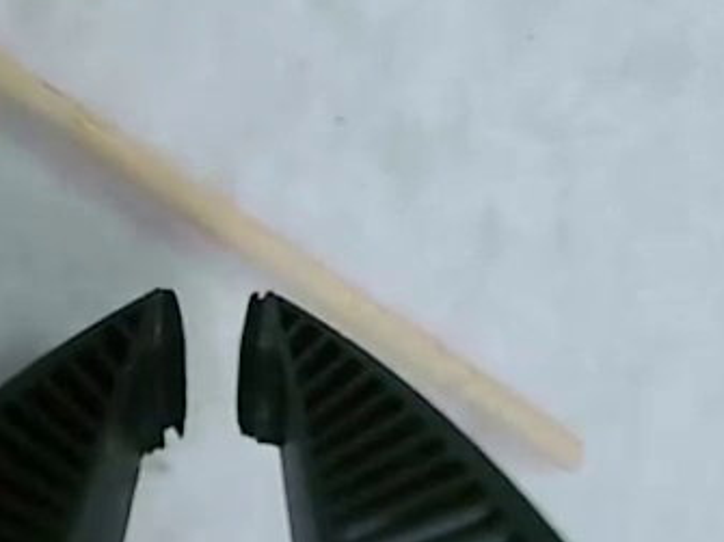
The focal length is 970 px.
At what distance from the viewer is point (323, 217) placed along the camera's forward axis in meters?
0.168

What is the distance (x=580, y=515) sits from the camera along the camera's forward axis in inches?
7.56

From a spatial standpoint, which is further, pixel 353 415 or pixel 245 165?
pixel 245 165

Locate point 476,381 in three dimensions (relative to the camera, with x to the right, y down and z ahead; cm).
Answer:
(2.0, 2.0, 18.0)

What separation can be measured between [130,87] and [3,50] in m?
0.021

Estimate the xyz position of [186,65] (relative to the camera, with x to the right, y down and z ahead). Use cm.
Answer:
(-2.9, -3.4, 15.9)

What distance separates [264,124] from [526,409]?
7.2 cm

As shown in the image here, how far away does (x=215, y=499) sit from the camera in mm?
161

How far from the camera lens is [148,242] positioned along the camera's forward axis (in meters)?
0.157

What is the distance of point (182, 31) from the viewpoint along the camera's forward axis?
0.521 feet

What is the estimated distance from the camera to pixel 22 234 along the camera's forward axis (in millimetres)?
150

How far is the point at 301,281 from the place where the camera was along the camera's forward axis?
0.543 feet

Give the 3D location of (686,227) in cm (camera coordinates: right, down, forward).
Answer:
(6.2, -0.9, 19.6)

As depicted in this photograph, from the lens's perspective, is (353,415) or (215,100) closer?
(353,415)

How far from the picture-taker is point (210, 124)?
0.527 ft

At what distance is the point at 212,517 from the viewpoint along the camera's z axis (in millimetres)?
161

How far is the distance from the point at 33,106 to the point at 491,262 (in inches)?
3.36

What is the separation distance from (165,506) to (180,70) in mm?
72

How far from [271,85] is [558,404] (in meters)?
0.080
